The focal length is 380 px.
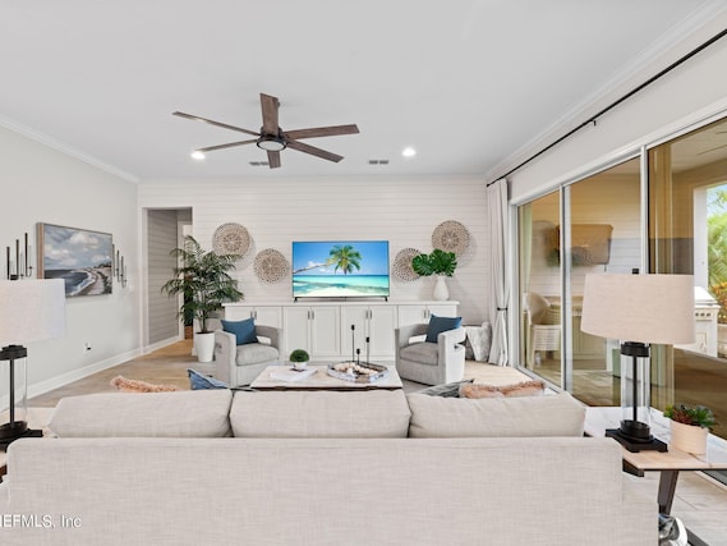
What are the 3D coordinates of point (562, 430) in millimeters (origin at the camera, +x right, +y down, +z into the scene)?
(727, 575, 1419)

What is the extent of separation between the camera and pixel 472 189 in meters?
5.82

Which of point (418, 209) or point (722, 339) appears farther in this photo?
point (418, 209)

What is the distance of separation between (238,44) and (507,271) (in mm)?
4183

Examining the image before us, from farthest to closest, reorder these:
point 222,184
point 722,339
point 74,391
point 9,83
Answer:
point 222,184 > point 74,391 > point 9,83 > point 722,339

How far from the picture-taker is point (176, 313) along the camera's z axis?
7.01 meters

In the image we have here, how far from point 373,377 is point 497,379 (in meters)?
2.09

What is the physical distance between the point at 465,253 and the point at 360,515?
4924 mm

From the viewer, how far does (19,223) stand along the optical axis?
12.1 ft

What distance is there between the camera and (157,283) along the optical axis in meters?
6.31

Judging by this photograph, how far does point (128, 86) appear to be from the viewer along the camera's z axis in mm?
2904

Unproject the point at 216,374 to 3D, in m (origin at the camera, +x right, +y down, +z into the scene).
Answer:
(-1.68, 1.15, 4.26)

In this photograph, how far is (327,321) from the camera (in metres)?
5.28

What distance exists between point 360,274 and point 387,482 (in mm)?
4378

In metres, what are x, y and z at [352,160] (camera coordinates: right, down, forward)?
(-0.16, -1.47, 4.97)

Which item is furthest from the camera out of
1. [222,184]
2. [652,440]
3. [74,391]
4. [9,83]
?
[222,184]

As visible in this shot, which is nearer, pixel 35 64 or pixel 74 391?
pixel 35 64

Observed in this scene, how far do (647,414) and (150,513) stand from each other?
7.19 feet

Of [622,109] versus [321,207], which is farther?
[321,207]

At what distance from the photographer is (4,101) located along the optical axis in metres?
3.14

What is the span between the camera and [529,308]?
4876mm

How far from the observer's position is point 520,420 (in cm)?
142

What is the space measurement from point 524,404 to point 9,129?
496 cm
